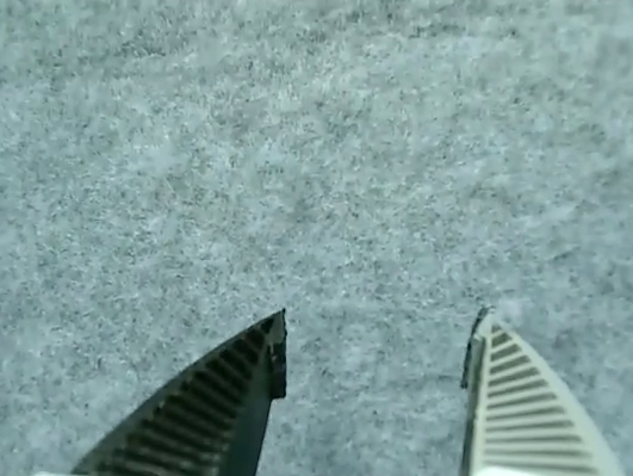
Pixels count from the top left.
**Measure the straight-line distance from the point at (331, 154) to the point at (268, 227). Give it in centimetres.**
2.6 centimetres.

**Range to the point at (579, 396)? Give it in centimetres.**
12.9 centimetres.

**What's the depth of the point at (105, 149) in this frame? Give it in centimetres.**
16.2 centimetres.

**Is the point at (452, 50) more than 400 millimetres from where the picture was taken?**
No.

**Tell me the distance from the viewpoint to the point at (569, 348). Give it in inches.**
5.1 inches.

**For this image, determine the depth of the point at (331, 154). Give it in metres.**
0.146 metres.

